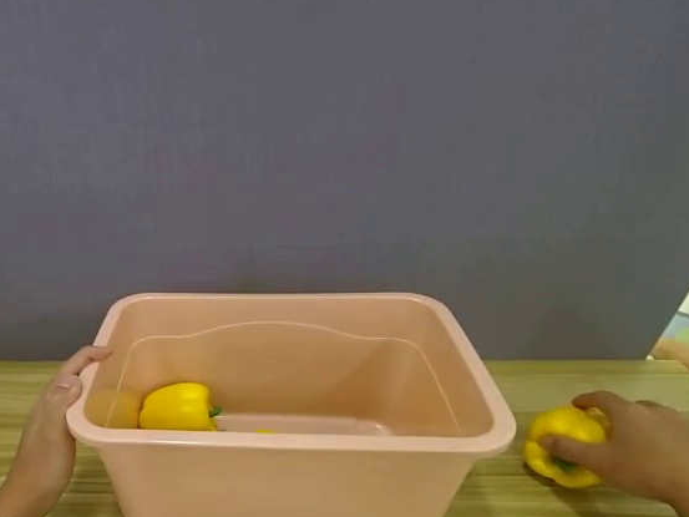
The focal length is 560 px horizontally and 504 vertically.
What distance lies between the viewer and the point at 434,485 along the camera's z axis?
44.4cm

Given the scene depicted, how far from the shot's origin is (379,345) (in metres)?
0.596

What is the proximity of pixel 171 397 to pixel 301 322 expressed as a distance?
160mm

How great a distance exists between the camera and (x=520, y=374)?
0.757m

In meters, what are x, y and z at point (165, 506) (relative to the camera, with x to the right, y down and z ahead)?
(-0.140, 0.224, 0.421)

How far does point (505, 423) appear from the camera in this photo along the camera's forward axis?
418 mm

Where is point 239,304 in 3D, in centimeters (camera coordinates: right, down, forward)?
(-10.3, 5.0, 56.5)

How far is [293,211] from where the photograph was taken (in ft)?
1.998

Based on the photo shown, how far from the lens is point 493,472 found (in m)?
0.599

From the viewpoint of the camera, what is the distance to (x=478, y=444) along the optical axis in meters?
0.416

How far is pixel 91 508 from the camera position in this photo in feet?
1.545

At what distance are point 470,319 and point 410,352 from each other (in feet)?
0.561

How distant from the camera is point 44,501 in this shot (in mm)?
358

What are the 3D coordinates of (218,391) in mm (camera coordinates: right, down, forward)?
(-136, 164, 608)
